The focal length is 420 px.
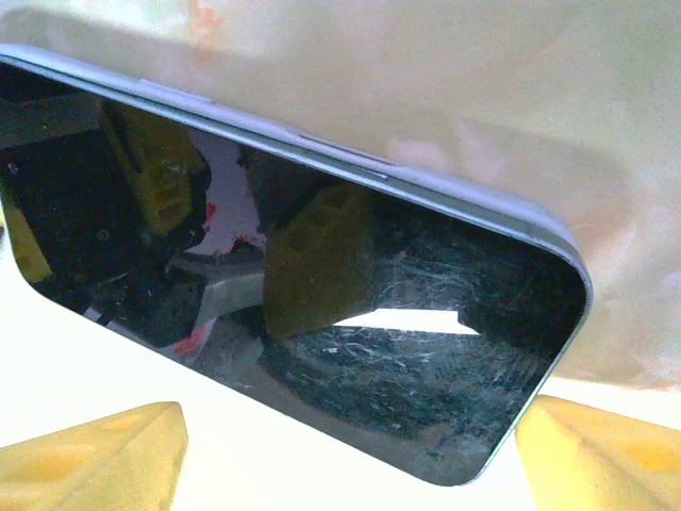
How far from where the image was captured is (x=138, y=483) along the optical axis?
75 millimetres

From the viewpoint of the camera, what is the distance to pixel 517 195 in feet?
0.286

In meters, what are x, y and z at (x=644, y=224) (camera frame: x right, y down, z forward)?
(0.060, -0.006, 0.082)

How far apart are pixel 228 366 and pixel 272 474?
0.216 feet

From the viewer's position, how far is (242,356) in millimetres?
114

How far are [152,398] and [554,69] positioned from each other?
16.8 centimetres

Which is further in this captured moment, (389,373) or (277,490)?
(277,490)

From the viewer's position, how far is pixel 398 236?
0.279ft

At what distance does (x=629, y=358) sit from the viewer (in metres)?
0.095

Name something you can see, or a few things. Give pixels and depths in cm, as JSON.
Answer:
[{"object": "phone", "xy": [320, 267], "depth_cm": 9.4}]

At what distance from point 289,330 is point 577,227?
70mm

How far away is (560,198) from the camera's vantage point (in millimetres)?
85

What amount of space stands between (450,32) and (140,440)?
0.096 m

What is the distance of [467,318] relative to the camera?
8.7 centimetres

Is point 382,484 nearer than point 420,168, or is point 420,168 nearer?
point 420,168

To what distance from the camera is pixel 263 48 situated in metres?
0.090

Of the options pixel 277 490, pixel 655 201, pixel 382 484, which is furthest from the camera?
pixel 277 490

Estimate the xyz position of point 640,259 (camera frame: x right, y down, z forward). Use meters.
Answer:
(0.062, 0.001, 0.085)
